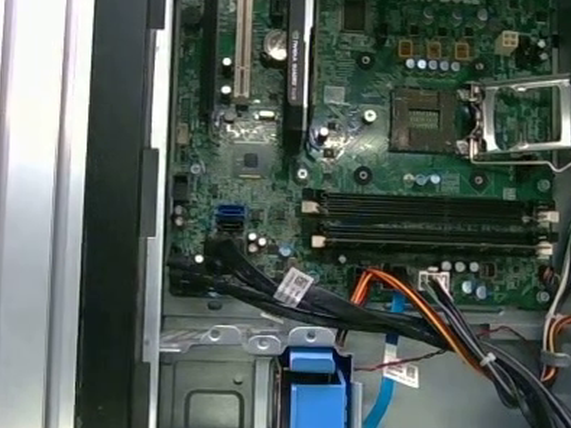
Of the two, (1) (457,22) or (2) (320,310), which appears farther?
(1) (457,22)

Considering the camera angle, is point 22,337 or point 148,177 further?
point 22,337

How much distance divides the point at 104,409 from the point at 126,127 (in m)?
0.10

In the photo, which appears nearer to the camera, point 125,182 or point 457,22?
point 125,182

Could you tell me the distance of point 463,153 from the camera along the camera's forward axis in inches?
14.65

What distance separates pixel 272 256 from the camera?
1.170ft

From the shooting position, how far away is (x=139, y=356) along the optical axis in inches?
7.76

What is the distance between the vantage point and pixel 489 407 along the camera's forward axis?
0.37m

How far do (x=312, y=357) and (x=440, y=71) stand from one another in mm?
242

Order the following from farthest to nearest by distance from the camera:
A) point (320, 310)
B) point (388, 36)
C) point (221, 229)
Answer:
point (388, 36)
point (221, 229)
point (320, 310)

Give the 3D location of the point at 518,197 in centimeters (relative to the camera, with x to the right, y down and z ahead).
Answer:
(15.0, -1.0, 37.0)

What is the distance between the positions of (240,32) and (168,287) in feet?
0.53

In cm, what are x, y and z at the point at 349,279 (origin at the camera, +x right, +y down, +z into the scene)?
(4.0, 4.1, 35.5)

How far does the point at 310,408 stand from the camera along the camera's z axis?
0.21 meters

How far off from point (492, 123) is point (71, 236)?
279 millimetres

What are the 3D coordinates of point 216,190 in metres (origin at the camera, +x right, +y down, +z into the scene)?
(-0.043, -0.014, 0.360)

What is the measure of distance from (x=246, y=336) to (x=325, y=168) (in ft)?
0.58

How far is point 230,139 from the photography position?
0.37 meters

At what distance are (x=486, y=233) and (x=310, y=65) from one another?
15.2cm

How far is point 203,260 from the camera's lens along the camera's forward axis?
0.34 m

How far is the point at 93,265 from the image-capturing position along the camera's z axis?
197 millimetres

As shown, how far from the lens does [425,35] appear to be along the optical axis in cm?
38.4

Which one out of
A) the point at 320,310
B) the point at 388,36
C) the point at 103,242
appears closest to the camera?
the point at 103,242
